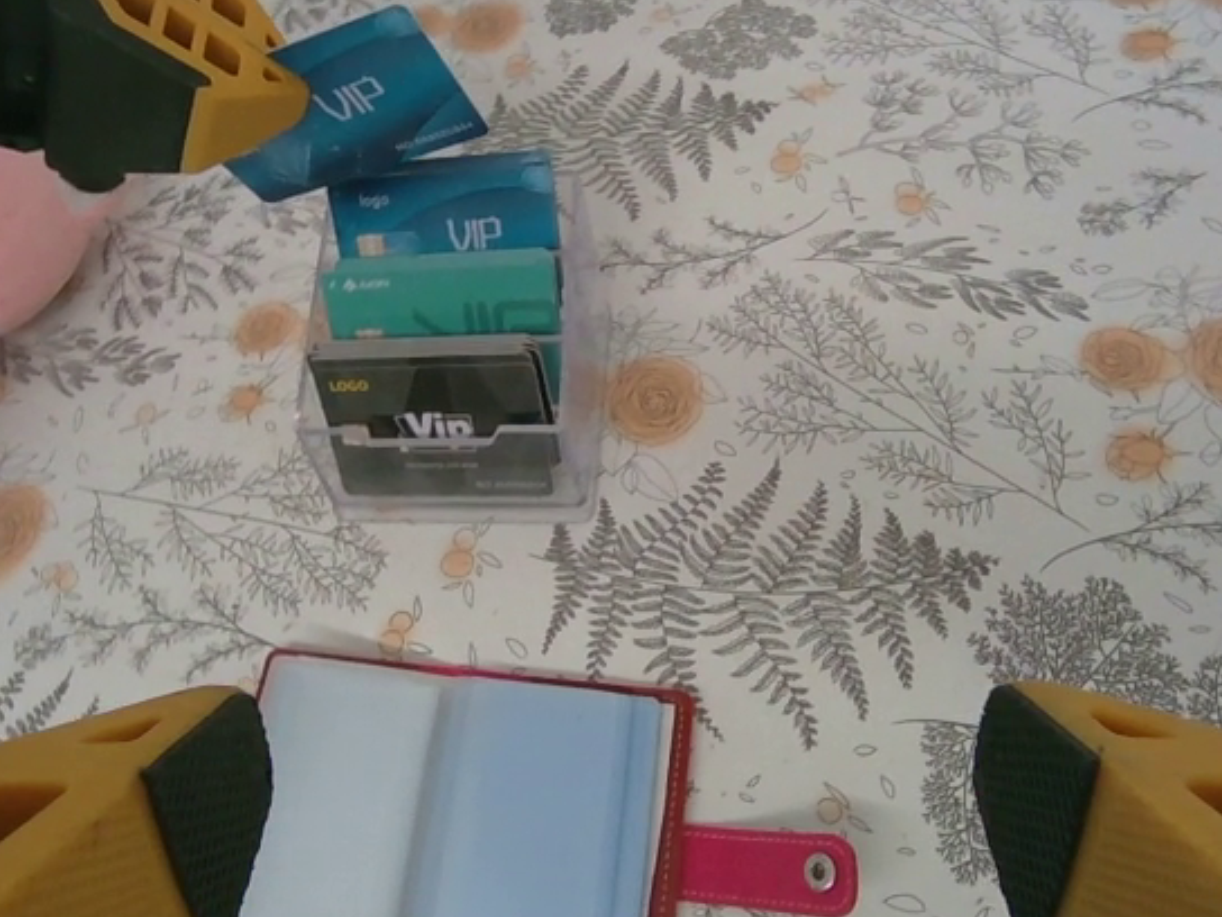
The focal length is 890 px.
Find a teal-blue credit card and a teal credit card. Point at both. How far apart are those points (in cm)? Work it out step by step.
Teal-blue credit card: pixel (468, 201), depth ≈ 33.4 cm
Teal credit card: pixel (459, 291), depth ≈ 32.8 cm
Gap across the image ≈ 3.5 cm
Depth gap = 33.4 − 32.8 = 0.6 cm
Straight-line distance = √(gap across the image² + depth gap²) = √(3.5² + 0.6²) = 3.6 cm
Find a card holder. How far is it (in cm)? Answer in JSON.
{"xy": [459, 807], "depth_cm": 28.9}
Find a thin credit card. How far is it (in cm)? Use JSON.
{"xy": [387, 104], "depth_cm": 27.5}
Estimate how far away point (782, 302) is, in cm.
36.4
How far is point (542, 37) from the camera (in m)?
0.465
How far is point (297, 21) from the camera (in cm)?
51.1
